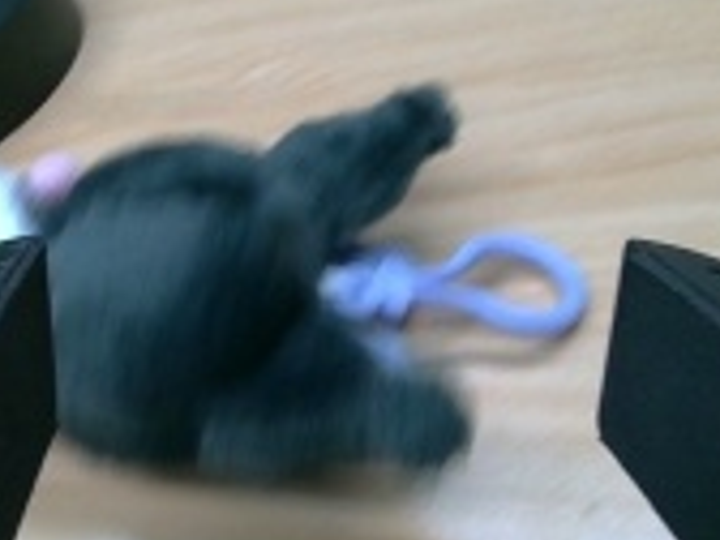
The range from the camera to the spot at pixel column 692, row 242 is 204 millimetres.
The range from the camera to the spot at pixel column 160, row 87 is 285 millimetres.
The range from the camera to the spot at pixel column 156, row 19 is 317 millimetres.
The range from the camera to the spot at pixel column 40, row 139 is 278 millimetres.
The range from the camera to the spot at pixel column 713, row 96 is 235 millimetres.
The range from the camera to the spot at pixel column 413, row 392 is 150 millimetres.
